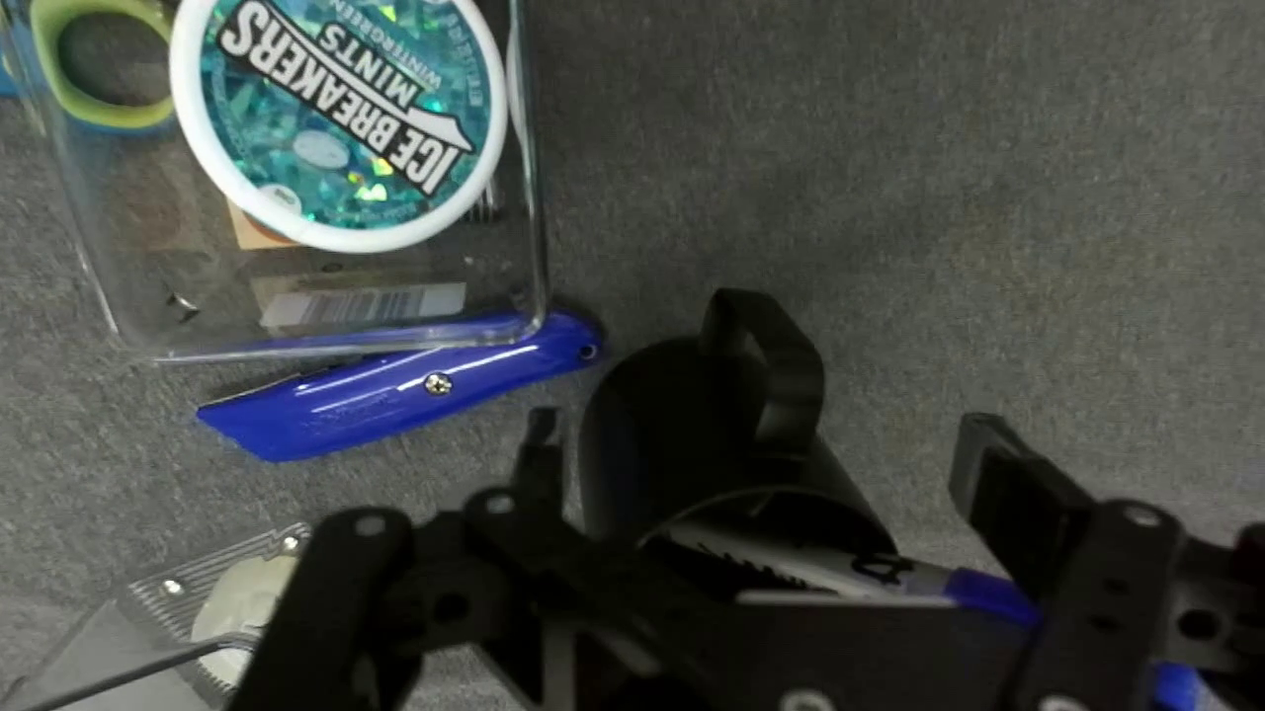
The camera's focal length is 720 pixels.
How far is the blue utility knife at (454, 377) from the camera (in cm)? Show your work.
Actual span ≈ 13.7 cm
Edges: (229, 437), (601, 339)
Apparent span = √((601 − 229)² + (437 − 339)²) = 385 px
Distance from the camera = focal length × actual span / apparent span = 720 × 13.7 / 385 = 25.6 cm
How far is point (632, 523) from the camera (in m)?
0.197
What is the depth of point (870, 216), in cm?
26.3
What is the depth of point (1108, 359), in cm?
30.6
